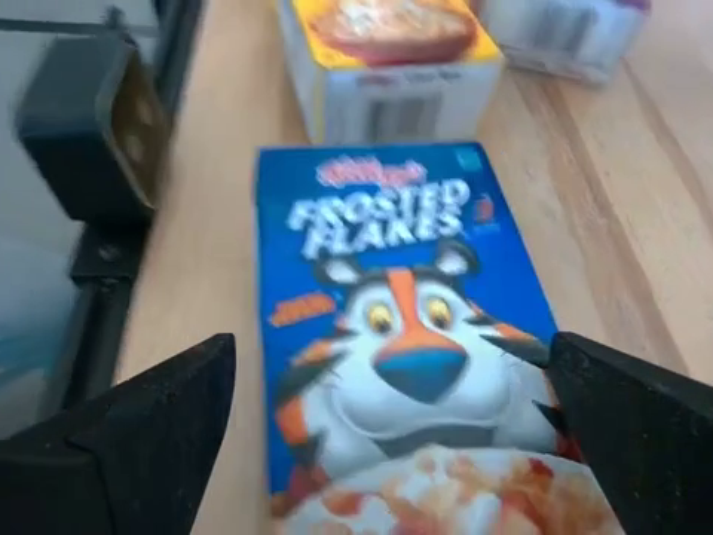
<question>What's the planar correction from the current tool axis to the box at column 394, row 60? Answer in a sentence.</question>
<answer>To line the gripper up with the box at column 394, row 60 in its own frame, it should move 0.3 inches right and 2.6 inches up.</answer>
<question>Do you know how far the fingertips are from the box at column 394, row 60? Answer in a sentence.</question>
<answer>From the end effector fingertips to the box at column 394, row 60 it is 4.4 inches.</answer>
